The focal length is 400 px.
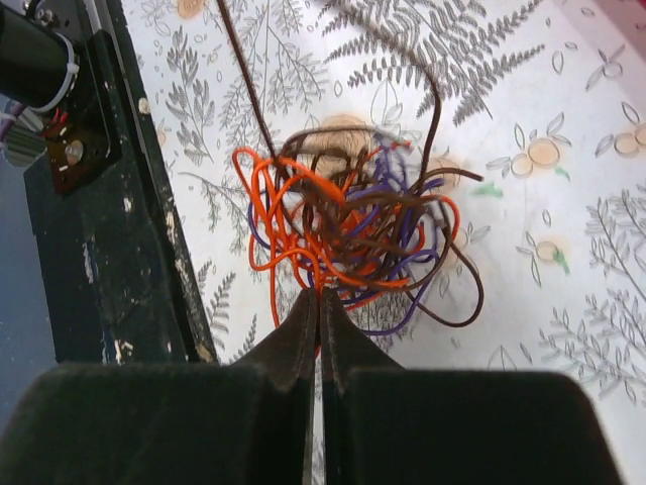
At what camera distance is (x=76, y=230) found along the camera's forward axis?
304 mm

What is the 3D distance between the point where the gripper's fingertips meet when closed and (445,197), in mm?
78

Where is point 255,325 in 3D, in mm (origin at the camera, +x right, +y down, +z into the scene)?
(-37, 44, 220)

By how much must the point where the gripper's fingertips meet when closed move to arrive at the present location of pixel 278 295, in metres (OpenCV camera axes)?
(-0.023, 0.007, 0.068)

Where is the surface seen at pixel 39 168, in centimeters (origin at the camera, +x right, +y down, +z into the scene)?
(-24.4, -6.8, 33.7)

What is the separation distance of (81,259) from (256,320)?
16.7 cm

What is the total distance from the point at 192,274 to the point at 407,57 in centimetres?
17.9

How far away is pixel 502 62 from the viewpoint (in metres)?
0.182

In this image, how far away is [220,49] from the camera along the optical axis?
0.859ft

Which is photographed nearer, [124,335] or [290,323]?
[290,323]

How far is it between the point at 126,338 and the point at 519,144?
0.262 metres

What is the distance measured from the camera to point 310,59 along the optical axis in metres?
0.229

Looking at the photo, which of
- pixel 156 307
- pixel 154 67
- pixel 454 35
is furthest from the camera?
pixel 154 67

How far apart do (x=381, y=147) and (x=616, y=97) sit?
0.099 meters

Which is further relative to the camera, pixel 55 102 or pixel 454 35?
pixel 55 102

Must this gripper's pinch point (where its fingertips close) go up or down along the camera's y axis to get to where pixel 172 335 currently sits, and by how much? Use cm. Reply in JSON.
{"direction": "down", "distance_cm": 3.8}

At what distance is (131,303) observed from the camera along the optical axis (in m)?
0.270

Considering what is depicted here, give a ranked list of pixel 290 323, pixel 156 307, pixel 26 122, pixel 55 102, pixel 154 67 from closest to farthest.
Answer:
pixel 290 323
pixel 156 307
pixel 154 67
pixel 55 102
pixel 26 122

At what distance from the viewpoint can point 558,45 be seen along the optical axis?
17.2cm

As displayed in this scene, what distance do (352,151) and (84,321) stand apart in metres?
0.229

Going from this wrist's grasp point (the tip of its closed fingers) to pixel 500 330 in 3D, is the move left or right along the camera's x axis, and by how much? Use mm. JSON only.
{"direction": "right", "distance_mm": 76}

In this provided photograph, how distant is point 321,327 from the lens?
0.105 meters

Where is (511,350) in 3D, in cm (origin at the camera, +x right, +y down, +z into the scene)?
(7.9, 4.3, 16.5)

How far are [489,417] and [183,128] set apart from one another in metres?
0.275

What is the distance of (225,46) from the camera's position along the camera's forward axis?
10.24 inches

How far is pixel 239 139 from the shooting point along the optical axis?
0.799 ft

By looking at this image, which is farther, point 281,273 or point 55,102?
point 55,102
